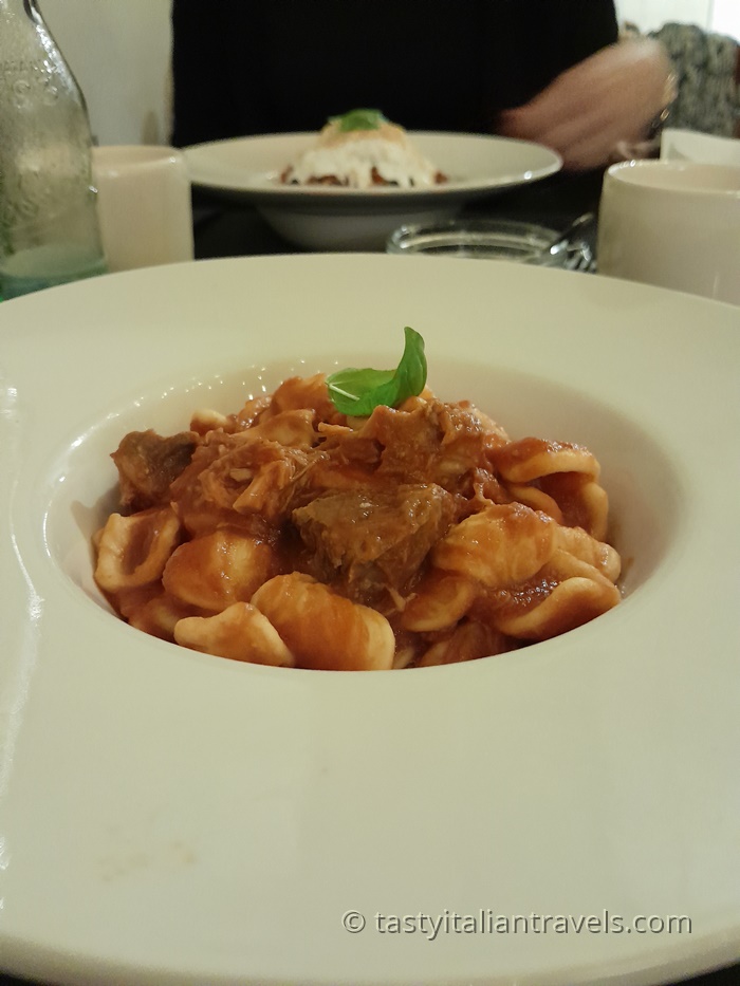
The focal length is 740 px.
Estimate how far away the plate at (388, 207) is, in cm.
54.7
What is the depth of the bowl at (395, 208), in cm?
54.7
